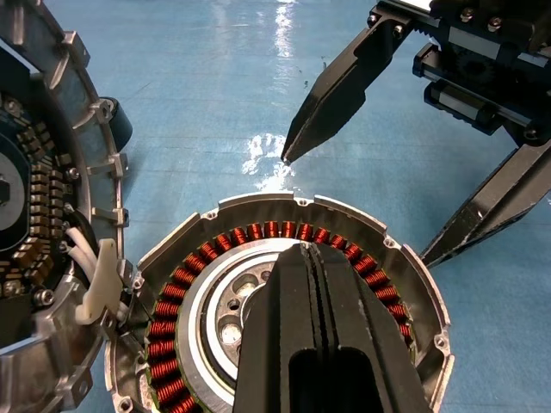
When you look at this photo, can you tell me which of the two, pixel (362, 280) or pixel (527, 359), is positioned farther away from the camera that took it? pixel (527, 359)
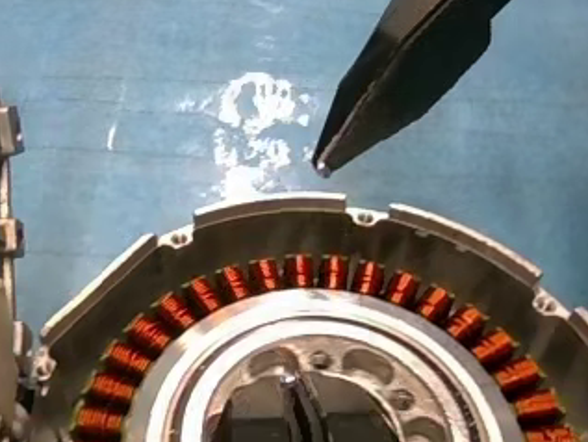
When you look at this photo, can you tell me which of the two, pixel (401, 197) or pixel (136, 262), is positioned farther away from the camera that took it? pixel (401, 197)
